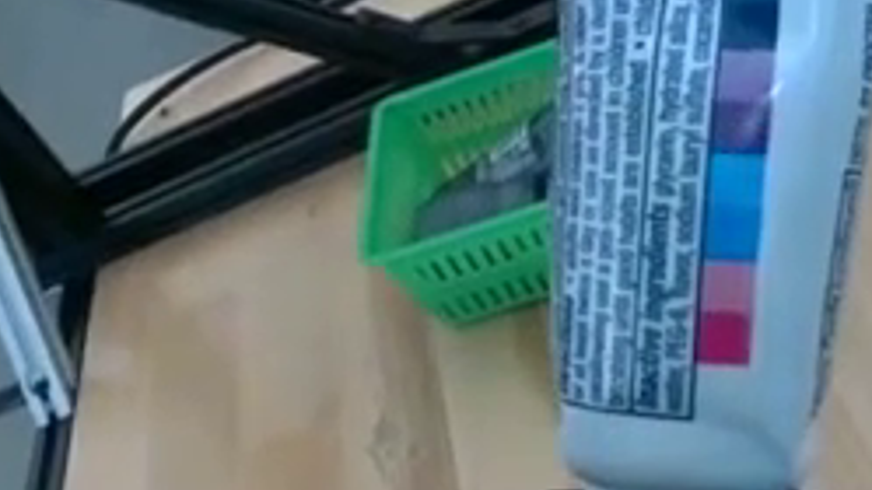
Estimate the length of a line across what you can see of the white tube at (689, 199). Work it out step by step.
Real size ≈ 2.4 cm
Edges: (550, 184), (853, 218)
Size in the image = √((853 − 550)² + (218 − 184)²) = 305 px
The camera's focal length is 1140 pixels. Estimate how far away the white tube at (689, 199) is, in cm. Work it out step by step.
Depth = focal length × real size ÷ size in the image = 1140 × 2.4 ÷ 305 = 9.0 cm
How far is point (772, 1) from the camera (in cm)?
8.4
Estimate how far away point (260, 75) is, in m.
0.69
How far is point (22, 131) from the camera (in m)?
0.57
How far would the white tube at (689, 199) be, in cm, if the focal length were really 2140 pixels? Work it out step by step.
Depth = focal length × real size ÷ size in the image = 2140 × 2.4 ÷ 305 = 16.8 cm
